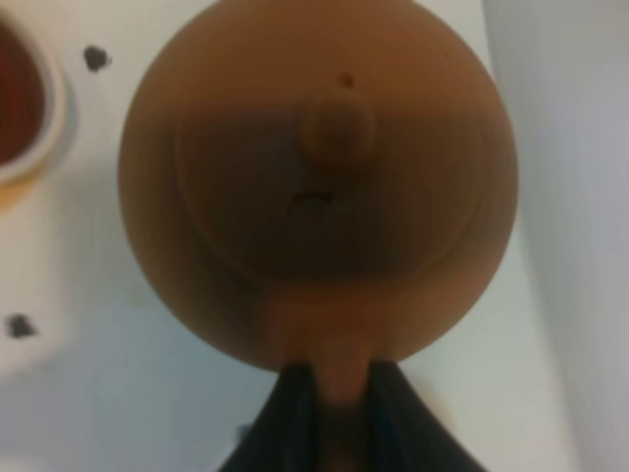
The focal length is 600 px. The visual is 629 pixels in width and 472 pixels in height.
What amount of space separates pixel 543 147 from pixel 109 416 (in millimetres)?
335

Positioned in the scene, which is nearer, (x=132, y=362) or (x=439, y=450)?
(x=439, y=450)

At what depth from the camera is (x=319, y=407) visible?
10.5cm

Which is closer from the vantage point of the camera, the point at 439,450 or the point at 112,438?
the point at 439,450

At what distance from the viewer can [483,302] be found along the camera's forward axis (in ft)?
1.306

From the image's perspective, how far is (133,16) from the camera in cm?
23.9

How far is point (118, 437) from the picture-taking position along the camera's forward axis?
0.769 ft

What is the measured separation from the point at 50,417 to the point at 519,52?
1.196ft

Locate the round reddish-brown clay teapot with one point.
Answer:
(320,177)

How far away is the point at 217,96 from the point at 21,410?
0.149 m

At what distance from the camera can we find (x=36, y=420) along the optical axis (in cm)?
21.5

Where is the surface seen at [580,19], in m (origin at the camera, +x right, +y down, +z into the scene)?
(0.170, -0.141, 0.391)

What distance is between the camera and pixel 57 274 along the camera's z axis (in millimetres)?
220

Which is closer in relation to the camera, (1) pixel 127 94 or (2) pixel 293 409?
(2) pixel 293 409

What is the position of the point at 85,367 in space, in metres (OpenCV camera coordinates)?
(-0.086, 0.049, 0.227)

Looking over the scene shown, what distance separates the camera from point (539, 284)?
0.441 m

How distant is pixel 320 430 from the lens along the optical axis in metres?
0.104
